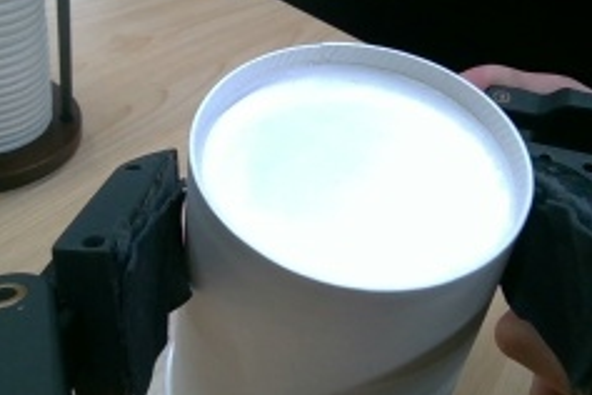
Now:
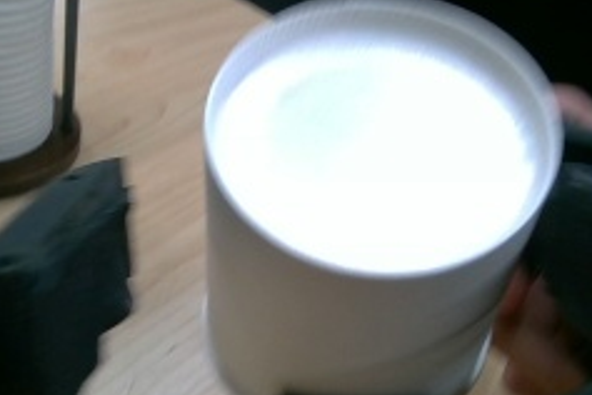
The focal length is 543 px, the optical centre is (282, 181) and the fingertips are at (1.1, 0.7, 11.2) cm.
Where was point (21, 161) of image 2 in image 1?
[21, 152]
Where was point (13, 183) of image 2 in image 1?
[14, 175]
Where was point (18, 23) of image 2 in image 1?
[7, 12]
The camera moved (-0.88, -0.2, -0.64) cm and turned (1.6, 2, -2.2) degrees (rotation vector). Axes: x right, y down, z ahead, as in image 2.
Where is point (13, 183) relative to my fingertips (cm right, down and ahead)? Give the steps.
Same point in image 1: (14, 175)
Lens distortion: small
With the camera's turn undone = (14, 175) rotated by (-1.6, -2, 2.2) degrees = (-10, 179)
Shift in x = -10 - 13 = -23 px
Pixels from centre = -10 - 282 = -292 px
Depth = (focal length * move right - pixels from centre * move ahead) / shift = (543 * (-0.88) - (-292) * (-0.64)) / (-23) = (-477.84 - 186.88) / (-23) = -664.72 / (-23) = 28.9 cm
Right of the camera = (x - centre x) * depth / focal length = (13 - 282) * 28.9 / 543 = -14.3 cm
Down from the camera = (y - centre y) * depth / focal length = (183 - 181) * 28.9 / 543 = 0.1 cm
From the fingertips = (right, down, depth) - fingertips = (-14.3, 0.1, 28.9) - (1.1, 0.7, 11.2) = (-15.4, -0.6, 17.7) cm
Between the fingers? no
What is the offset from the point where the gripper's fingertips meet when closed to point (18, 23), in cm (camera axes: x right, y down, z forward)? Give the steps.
Same point in image 1: (7, 12)
Lens distortion: small
With the camera's turn undone = (7, 12) rotated by (-1.6, -2, 2.2) degrees = (-8, 15)
Shift in x = -8 - 18 = -26 px
Pixels from centre = -8 - 282 = -290 px
Depth = (focal length * move right - pixels from centre * move ahead) / shift = (543 * (-0.88) - (-290) * (-0.64)) / (-26) = (-477.84 - 185.6) / (-26) = -663.44 / (-26) = 25.5 cm
Right of the camera = (x - centre x) * depth / focal length = (18 - 282) * 25.5 / 543 = -12.4 cm
Down from the camera = (y - centre y) * depth / focal length = (23 - 181) * 25.5 / 543 = -7.4 cm
From the fingertips = (right, down, depth) - fingertips = (-12.4, -7.4, 25.5) - (1.1, 0.7, 11.2) = (-13.5, -8.1, 14.3) cm
Between the fingers? no
